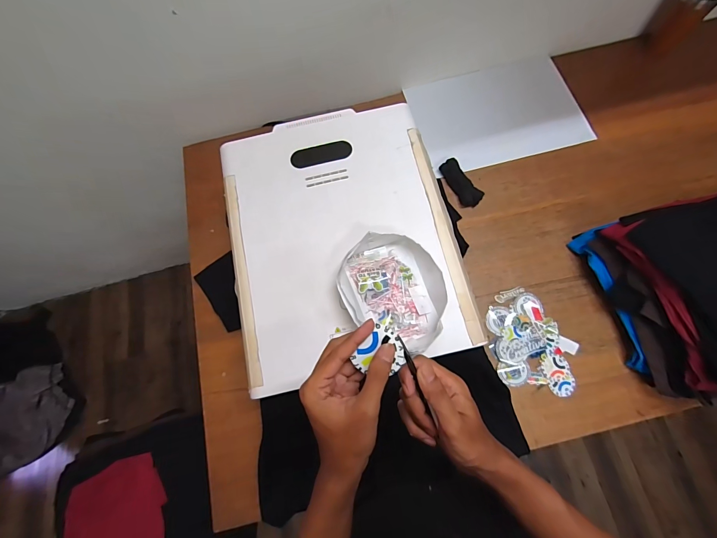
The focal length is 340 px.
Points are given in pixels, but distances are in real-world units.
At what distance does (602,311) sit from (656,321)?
9.5cm

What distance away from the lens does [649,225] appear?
0.602m

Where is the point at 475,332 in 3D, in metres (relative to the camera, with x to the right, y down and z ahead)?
(0.193, 0.104, 0.553)

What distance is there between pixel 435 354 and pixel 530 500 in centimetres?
23.4

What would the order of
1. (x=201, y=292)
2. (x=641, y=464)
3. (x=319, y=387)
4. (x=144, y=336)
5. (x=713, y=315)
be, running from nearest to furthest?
1. (x=319, y=387)
2. (x=713, y=315)
3. (x=201, y=292)
4. (x=641, y=464)
5. (x=144, y=336)

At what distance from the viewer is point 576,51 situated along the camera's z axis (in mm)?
1001

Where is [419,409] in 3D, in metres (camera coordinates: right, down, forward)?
(0.063, 0.145, 0.348)

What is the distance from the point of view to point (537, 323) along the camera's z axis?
2.312ft

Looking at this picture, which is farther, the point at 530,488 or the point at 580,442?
the point at 580,442

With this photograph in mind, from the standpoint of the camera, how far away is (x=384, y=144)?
0.656 m

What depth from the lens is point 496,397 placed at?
2.113 feet

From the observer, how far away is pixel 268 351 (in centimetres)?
56.6

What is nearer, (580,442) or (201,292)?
(201,292)

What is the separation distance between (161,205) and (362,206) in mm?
1591

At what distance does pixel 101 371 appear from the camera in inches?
60.14

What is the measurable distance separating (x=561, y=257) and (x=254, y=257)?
657 millimetres

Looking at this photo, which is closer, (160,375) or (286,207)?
(286,207)

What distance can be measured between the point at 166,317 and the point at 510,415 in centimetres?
156.3

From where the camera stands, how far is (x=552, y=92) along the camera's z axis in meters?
0.883

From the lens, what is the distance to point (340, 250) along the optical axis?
0.608 m

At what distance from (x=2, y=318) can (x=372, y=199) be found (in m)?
2.118

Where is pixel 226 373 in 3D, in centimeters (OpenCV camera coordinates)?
(-28.0, 22.2, 70.8)

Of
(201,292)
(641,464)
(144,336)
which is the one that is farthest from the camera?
(144,336)
